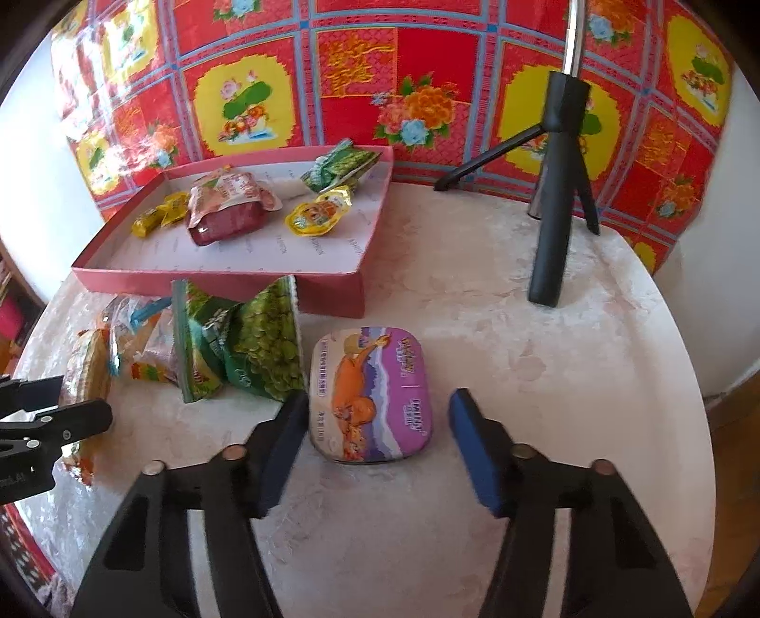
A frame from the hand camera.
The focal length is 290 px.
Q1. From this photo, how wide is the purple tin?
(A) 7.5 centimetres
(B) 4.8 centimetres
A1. (B) 4.8 centimetres

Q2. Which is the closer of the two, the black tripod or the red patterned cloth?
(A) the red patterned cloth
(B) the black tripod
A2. (B) the black tripod

